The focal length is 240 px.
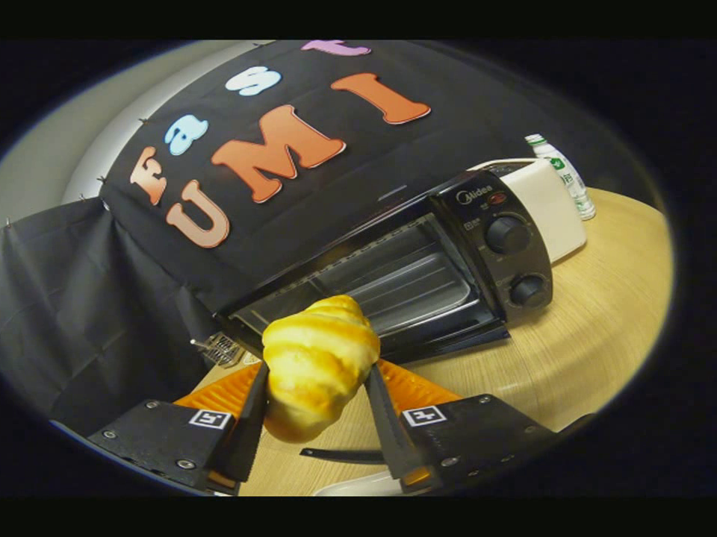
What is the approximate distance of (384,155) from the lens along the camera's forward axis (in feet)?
1.95

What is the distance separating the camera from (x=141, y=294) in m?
0.74

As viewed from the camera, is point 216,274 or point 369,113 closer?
point 369,113

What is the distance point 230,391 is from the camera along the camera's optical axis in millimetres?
85

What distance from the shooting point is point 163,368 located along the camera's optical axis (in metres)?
0.70

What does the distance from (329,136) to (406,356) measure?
628 mm

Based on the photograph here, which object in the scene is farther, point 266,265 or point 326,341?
point 266,265

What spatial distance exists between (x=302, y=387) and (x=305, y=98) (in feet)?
2.45

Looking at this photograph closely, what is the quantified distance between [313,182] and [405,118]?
13.73 inches

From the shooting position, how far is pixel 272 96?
0.49 meters

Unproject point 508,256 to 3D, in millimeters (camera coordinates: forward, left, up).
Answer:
(161, -118, 11)

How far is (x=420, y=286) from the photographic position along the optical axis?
0.931ft

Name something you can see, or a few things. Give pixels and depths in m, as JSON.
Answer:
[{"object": "open toaster oven", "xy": [400, 276], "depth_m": 0.336}]

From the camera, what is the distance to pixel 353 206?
0.68 meters

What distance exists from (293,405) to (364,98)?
0.74 metres

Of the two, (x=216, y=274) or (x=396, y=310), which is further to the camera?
(x=216, y=274)

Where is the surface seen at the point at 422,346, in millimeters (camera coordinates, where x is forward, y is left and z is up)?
(239, -71, -94)

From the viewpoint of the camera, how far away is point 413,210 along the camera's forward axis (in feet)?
0.58
